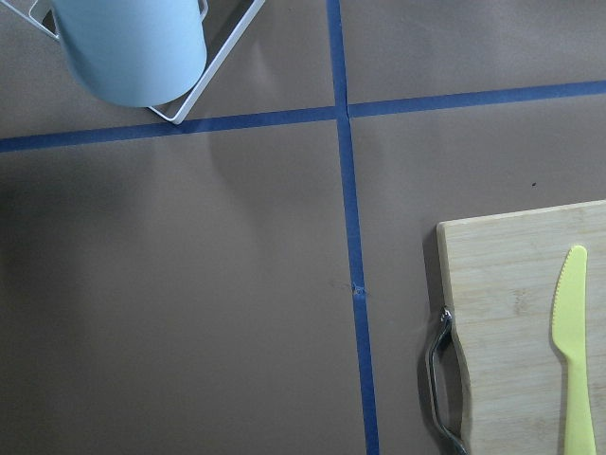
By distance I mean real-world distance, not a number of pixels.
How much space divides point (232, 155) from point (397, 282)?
0.16 m

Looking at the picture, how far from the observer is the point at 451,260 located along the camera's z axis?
31.7cm

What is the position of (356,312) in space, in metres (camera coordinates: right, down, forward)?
(0.040, 0.062, 0.333)

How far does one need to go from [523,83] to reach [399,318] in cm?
19.8

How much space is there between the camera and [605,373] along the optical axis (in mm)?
318

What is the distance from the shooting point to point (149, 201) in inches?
13.08

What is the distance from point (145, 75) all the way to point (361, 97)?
165 mm

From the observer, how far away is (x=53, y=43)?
0.33m

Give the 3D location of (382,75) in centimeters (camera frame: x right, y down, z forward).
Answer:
(5.8, -11.5, 32.8)

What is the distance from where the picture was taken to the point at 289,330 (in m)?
0.33

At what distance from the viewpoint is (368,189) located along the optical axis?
33.0 cm

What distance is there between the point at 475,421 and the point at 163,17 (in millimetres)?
326

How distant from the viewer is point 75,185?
33.2cm

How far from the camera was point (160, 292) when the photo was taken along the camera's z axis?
1.094ft

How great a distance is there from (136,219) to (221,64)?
132mm

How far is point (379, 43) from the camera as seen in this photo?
32.8 centimetres

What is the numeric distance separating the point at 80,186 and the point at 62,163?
0.072 feet

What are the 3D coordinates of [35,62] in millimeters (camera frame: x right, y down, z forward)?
(-202, -127, 331)
